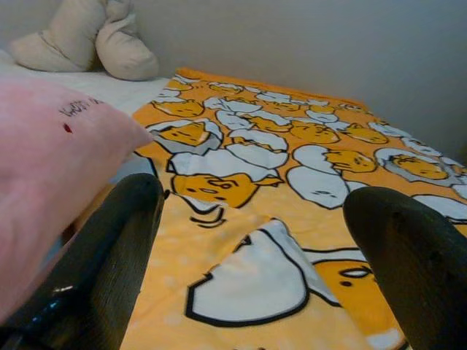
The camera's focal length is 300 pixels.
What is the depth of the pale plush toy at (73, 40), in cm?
101.5
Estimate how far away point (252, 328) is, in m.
0.223
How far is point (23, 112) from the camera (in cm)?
27.0
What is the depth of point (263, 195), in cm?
48.4
